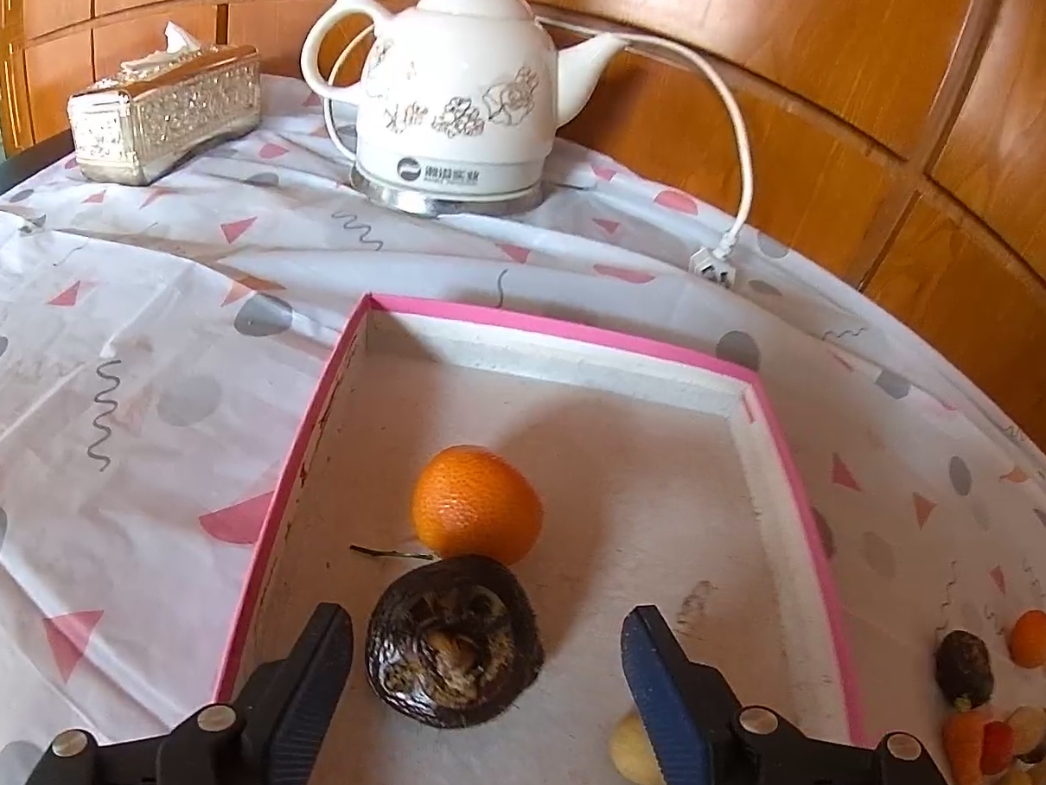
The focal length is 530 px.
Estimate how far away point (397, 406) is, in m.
0.209
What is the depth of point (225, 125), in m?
0.376
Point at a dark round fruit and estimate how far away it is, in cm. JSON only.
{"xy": [453, 654], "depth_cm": 12.2}
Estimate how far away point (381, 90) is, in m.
0.278
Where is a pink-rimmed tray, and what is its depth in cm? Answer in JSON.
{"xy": [283, 511], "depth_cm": 14.7}
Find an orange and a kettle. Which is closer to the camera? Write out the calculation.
Orange: at (477, 507), depth ~ 14.5 cm
Kettle: at (456, 122), depth ~ 28.0 cm
Compare the depths: 14.5 < 28.0
Closer to the camera: orange
